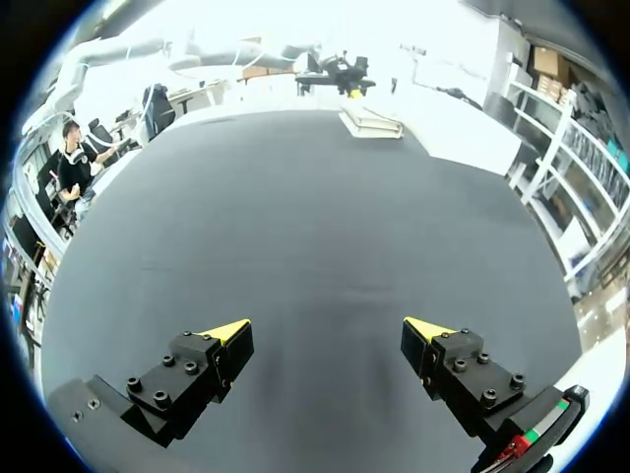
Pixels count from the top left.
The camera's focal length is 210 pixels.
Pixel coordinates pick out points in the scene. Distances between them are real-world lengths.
Point column 483, row 321 and point column 221, row 157 are fifty-seven centimetres apart.
Going straight from point column 334, row 222 to point column 284, row 160 covers nineteen centimetres.
Comparing point column 334, row 222 and point column 474, row 194, the more distant object is point column 474, row 194.
Out of point column 483, row 321 and point column 374, row 161, closest to the camera is point column 483, row 321.
The estimated distance from point column 374, row 161 to point column 474, row 194 is twenty-four centimetres.
In terms of distance to the camera, between point column 443, row 337 and point column 284, row 160 the larger belongs to point column 284, row 160.
Point column 221, row 157 sits forty centimetres from the camera.
